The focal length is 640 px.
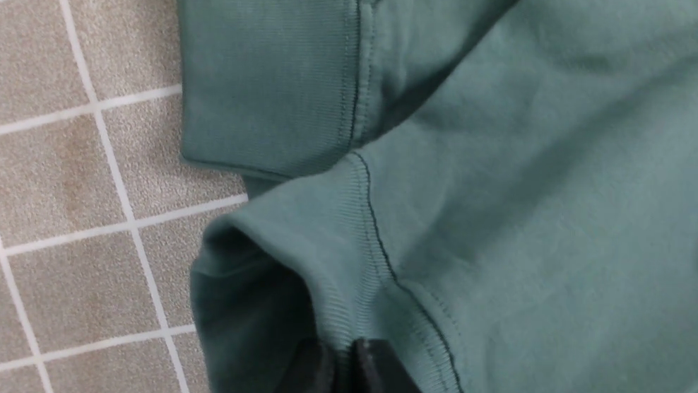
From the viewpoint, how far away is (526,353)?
0.218m

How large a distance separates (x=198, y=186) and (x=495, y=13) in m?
0.109

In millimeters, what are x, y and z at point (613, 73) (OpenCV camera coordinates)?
(81, -38, 202)

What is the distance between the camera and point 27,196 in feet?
0.690

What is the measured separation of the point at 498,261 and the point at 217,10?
0.119 m

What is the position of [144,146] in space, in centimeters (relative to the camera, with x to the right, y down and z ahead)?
(-6.7, -1.6, 20.9)

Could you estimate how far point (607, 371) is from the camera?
0.737 feet

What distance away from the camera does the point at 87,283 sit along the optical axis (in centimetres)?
21.5

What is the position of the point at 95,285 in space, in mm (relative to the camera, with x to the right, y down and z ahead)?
(-87, 30, 216)

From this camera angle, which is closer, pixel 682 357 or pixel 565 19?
pixel 565 19

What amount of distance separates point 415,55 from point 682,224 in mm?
107

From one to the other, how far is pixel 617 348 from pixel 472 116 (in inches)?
3.81

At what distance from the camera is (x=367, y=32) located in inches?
7.76

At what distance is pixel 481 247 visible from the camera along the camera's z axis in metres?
0.210

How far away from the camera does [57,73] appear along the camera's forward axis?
204mm

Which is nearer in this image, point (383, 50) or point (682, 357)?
point (383, 50)

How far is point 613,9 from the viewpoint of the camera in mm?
196

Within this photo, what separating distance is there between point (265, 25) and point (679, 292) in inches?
6.50

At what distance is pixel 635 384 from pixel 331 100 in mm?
146

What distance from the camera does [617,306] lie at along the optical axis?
0.725 ft
